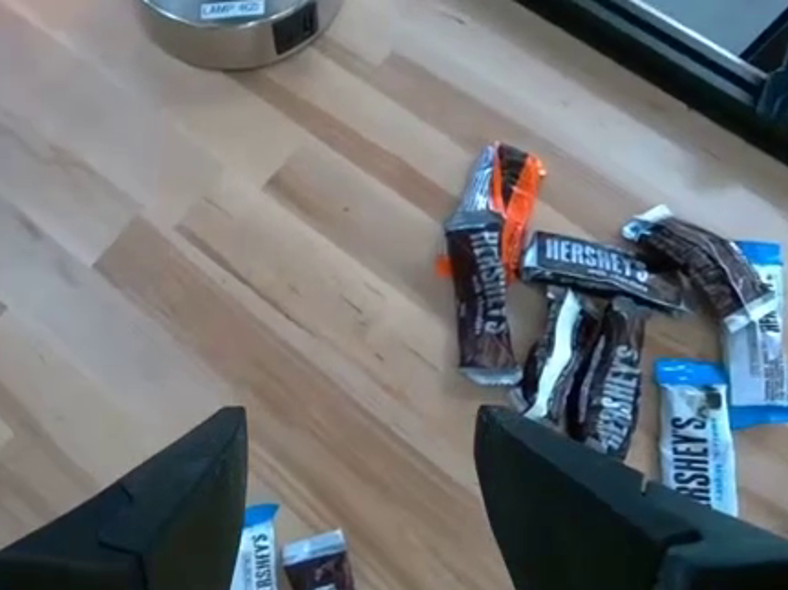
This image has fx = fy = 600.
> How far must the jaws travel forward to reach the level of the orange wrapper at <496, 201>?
21.2 cm.
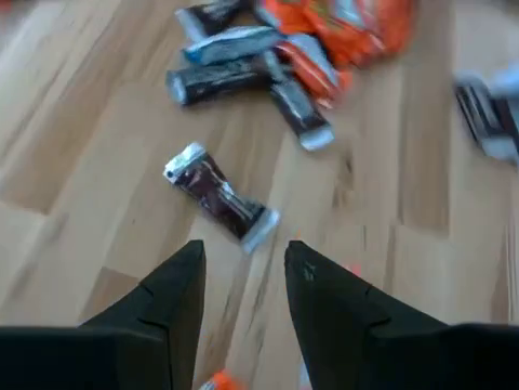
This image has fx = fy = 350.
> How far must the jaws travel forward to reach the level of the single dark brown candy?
11.6 cm.
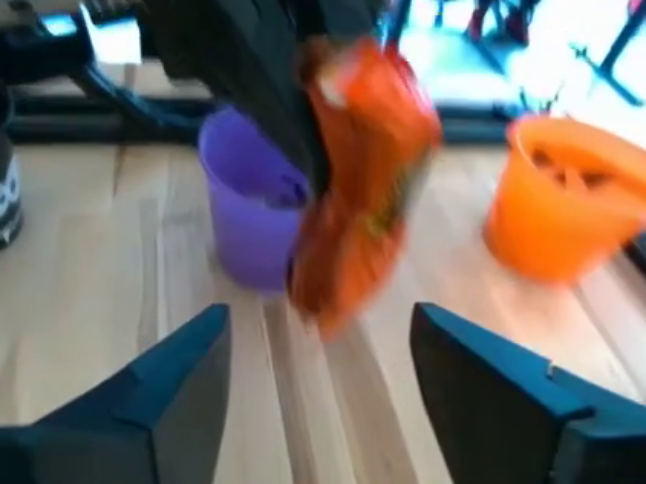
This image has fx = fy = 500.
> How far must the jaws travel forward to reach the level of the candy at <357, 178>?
1.9 cm.
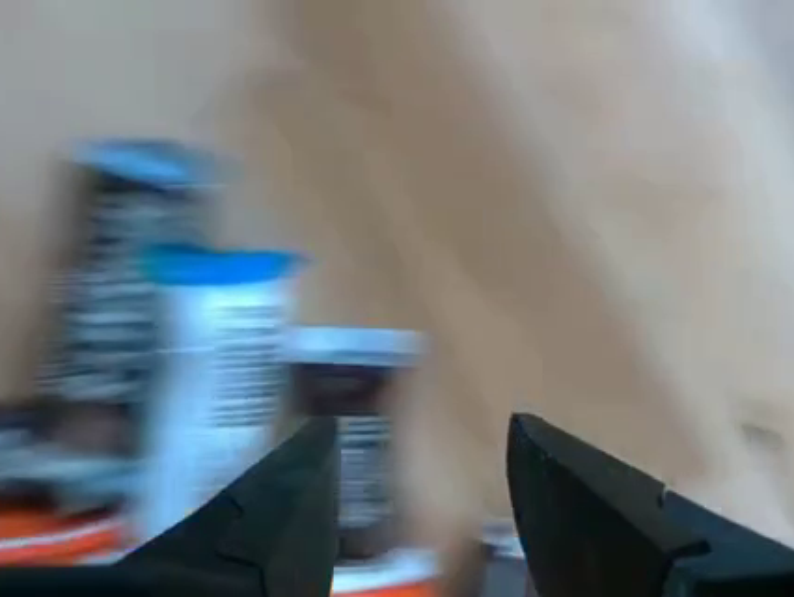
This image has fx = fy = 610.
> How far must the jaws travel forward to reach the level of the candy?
3.4 cm.
